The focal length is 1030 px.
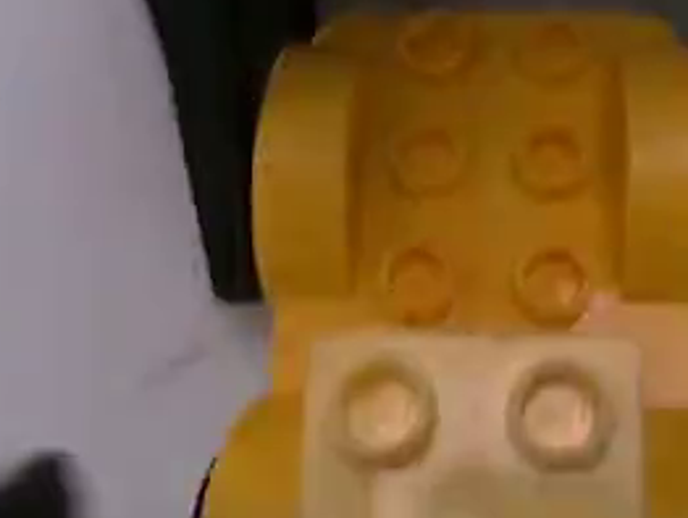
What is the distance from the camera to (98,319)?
154mm

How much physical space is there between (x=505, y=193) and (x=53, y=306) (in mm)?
70

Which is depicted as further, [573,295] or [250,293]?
[250,293]

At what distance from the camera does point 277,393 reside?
119 mm

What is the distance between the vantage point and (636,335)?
0.117m

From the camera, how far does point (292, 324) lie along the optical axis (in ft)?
0.413

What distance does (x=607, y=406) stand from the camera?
0.340 feet

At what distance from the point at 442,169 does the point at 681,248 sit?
0.031 meters

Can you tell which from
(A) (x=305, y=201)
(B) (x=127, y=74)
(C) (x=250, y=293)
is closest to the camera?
(A) (x=305, y=201)

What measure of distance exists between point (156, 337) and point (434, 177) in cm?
4.9

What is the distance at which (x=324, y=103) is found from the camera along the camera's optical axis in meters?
0.123

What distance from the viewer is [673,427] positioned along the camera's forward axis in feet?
0.356

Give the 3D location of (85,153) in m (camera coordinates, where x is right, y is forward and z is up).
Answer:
(-0.039, 0.164, 0.017)

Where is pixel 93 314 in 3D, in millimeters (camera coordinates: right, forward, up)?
(-35, 154, -7)

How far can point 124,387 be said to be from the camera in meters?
0.150

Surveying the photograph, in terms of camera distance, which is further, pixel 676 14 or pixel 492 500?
pixel 676 14

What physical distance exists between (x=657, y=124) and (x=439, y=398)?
4.0 centimetres

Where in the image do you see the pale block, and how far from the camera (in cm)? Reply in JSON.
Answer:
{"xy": [476, 500], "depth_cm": 10.2}
